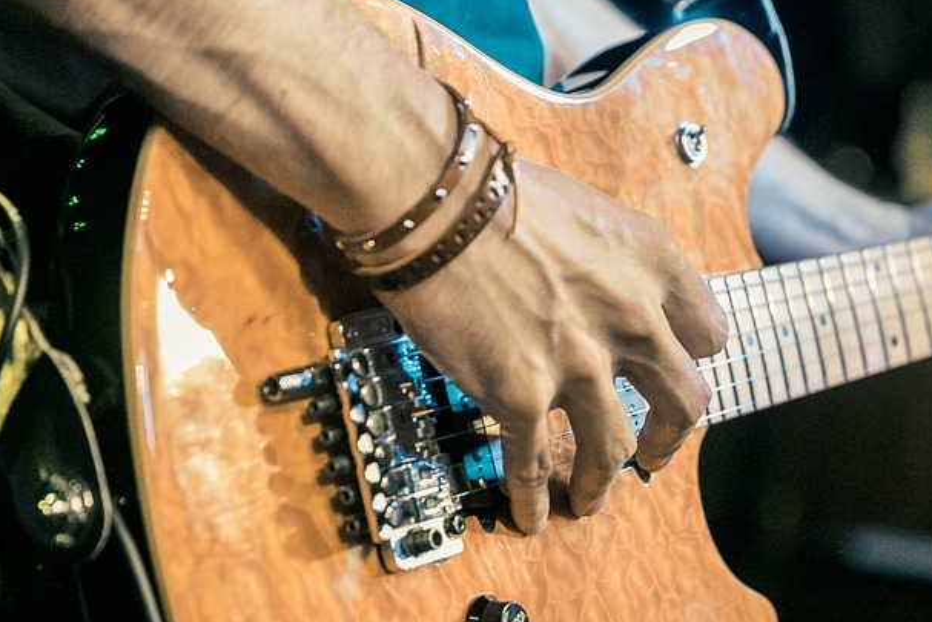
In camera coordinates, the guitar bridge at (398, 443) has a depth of 621 millimeters.
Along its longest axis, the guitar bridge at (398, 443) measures 94 millimeters.
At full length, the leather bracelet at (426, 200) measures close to 66 millimeters.
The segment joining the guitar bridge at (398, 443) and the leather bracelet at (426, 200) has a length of 92 millimeters.
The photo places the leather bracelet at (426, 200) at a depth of 585 millimeters.
